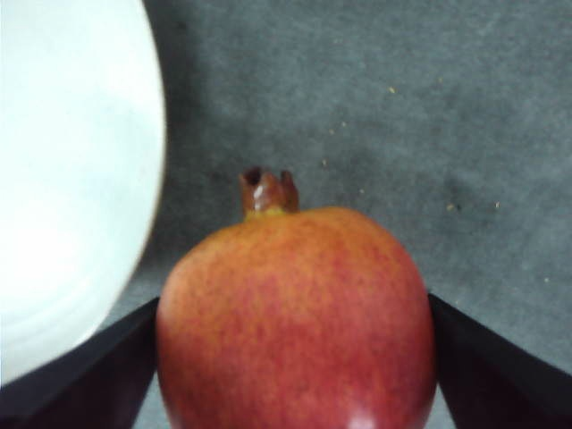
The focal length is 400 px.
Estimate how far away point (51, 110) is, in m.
0.141
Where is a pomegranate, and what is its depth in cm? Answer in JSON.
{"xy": [295, 314], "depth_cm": 8.0}
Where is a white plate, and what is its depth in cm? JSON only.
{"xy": [71, 179], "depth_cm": 14.2}
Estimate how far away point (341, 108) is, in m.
0.138
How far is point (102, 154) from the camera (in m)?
0.137
